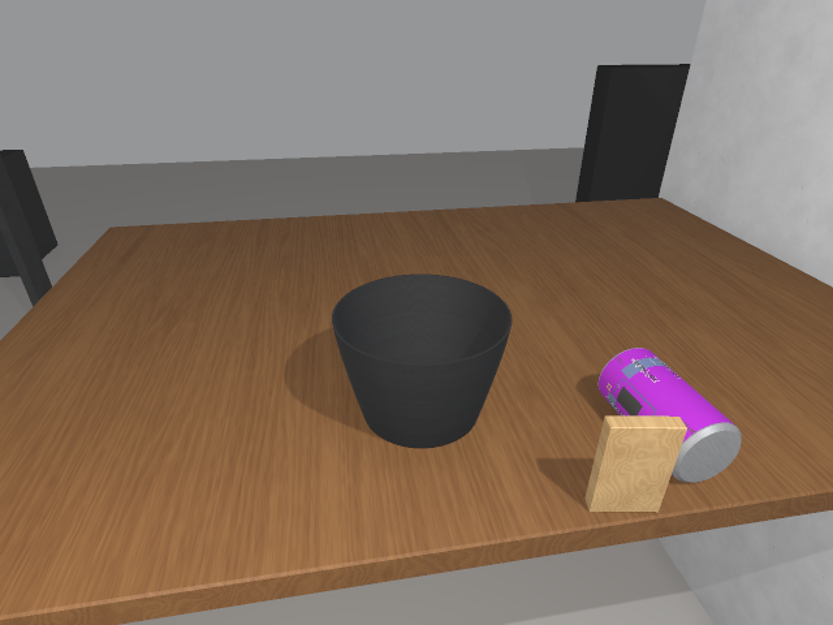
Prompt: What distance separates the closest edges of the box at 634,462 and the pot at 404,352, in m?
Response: 0.100

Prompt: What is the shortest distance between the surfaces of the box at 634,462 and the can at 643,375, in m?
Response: 0.019

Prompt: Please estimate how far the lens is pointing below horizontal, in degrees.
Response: 30

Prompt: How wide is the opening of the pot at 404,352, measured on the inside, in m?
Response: 0.163

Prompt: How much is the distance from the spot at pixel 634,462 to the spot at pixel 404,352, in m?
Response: 0.266

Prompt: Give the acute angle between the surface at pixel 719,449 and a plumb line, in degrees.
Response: 0

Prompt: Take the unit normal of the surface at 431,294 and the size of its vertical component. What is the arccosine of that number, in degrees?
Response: 80

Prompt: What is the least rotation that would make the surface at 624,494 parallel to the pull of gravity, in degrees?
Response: 0

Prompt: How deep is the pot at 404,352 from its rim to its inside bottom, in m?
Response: 0.104

